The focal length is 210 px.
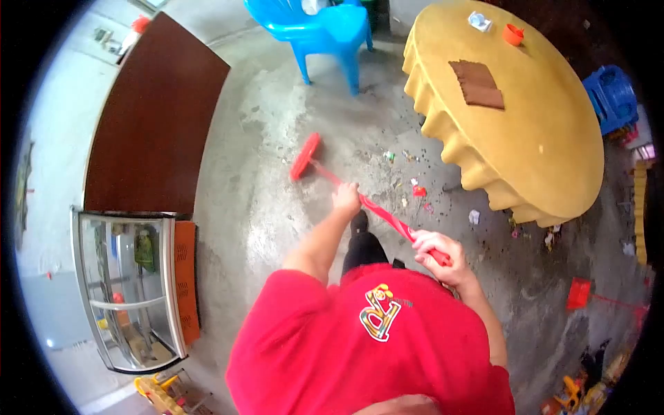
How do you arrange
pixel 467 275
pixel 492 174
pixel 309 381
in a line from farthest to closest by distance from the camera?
1. pixel 492 174
2. pixel 467 275
3. pixel 309 381

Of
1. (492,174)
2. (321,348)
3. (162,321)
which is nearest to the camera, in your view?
(321,348)

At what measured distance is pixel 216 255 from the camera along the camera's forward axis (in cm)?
147.9

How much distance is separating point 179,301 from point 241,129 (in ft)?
4.710

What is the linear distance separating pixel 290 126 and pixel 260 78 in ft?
1.816

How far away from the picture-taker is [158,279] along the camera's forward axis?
107.8 centimetres

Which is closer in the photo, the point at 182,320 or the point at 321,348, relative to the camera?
the point at 321,348

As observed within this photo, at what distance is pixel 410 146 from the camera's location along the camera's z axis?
4.022ft

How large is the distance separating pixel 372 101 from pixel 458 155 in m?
0.877

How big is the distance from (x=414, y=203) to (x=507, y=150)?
774 millimetres

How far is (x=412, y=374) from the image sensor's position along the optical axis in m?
0.167

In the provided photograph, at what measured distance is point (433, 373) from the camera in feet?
0.554

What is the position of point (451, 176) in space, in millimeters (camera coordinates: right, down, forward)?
(699, -247, 1150)

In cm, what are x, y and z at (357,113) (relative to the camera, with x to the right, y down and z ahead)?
(13.5, -67.8, 127.1)

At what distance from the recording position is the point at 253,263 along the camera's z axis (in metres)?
1.436

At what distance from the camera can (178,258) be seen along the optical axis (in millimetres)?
1224

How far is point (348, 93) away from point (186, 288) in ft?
6.214

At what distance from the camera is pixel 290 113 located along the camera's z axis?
135.9cm

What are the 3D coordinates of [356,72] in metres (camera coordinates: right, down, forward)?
(0.130, -0.997, 1.212)

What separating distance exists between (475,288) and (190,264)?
1.770m

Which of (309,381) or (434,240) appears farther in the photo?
(434,240)

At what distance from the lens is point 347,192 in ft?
2.017

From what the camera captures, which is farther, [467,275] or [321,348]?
[467,275]
